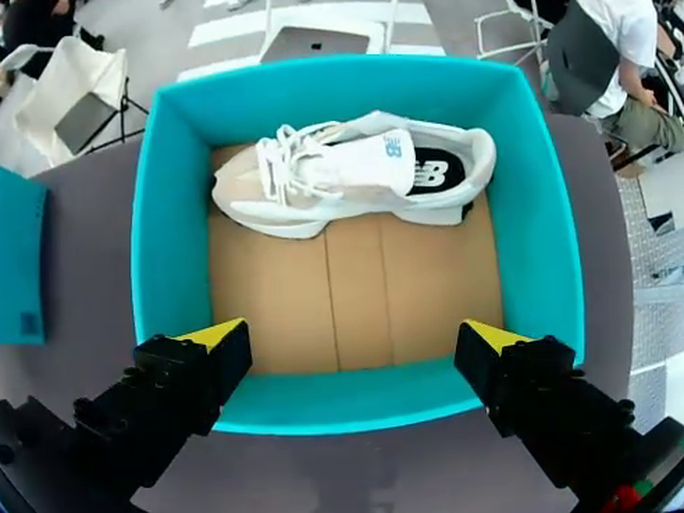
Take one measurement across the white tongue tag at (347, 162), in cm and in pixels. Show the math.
Physical size ≈ 10.0 cm
Endpoints: (300, 162), (414, 162)
Size in pixels = 414 - 300 = 114 px
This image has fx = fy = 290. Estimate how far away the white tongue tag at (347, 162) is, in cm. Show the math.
Distance = focal length * physical size / size in pixels = 290 * 10.0 / 114 = 25.4 cm
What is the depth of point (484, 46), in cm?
143.1
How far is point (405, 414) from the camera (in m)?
0.172
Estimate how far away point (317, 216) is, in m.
0.272
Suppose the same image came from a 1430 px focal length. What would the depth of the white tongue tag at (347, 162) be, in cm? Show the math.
Distance = focal length * physical size / size in pixels = 1430 * 10.0 / 114 = 125.4 cm
